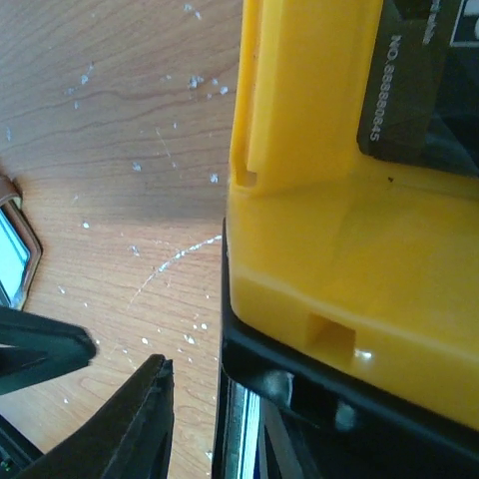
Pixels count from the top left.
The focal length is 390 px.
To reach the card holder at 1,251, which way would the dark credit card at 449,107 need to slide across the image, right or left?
Left
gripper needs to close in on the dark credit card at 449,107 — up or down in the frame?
Up
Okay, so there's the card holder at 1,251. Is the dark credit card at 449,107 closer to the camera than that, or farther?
Closer
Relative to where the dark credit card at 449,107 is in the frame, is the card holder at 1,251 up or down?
Down
